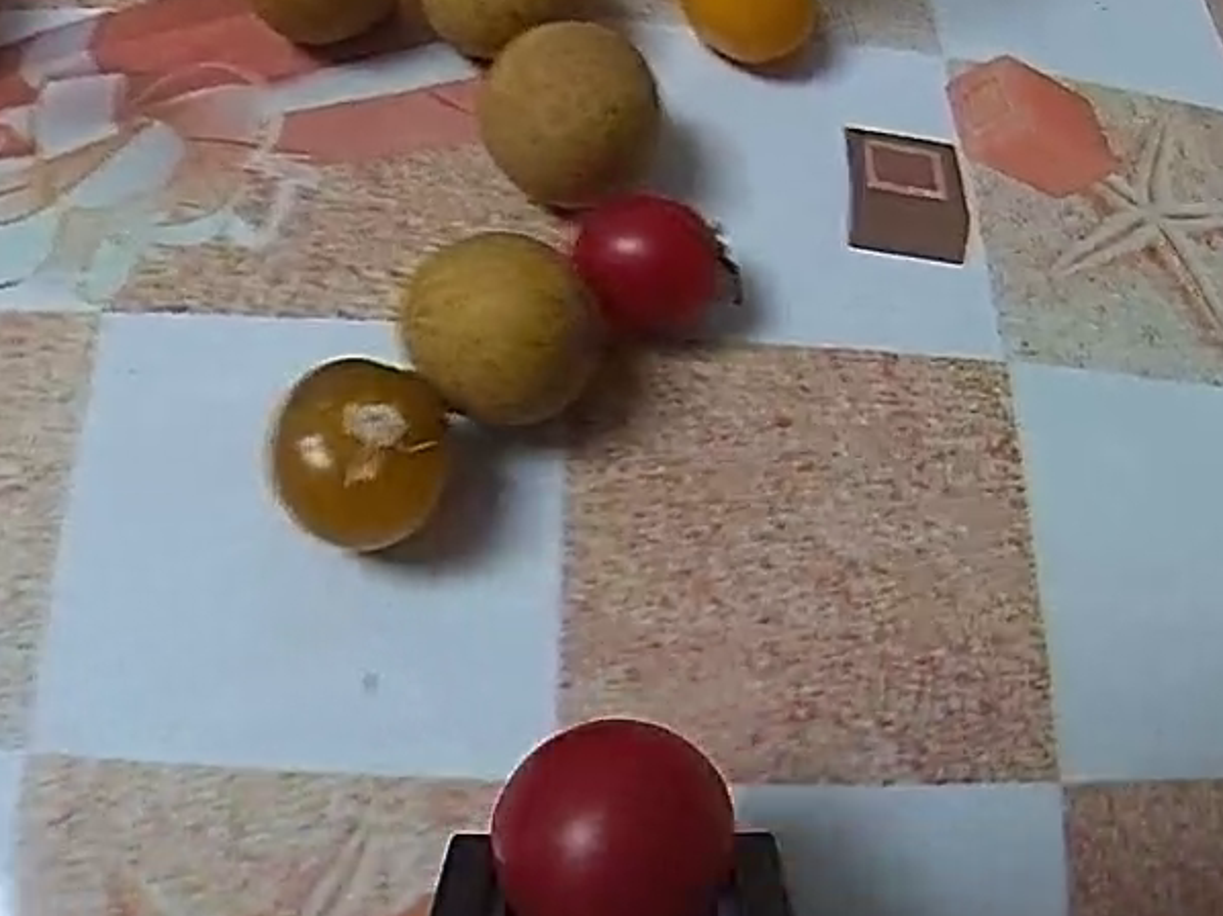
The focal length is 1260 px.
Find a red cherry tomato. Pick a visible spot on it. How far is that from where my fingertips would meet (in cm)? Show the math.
Where the fingertips would meet: pixel (613, 876), depth ≈ 13.1 cm
Red cherry tomato: pixel (608, 827), depth ≈ 10.4 cm
Ahead = object depth - fingertip depth = 10.4 - 13.1 = -2.7 cm
Right of the fingertips ≈ 0.0 cm
Down from the fingertips ≈ -1.1 cm
Distance = √(ahead² + right² + down²) = √((-2.7)² + 0.0² + (-1.1)²) = 2.9 cm
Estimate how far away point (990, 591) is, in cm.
16.6
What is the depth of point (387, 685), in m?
0.15
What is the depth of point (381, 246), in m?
0.17
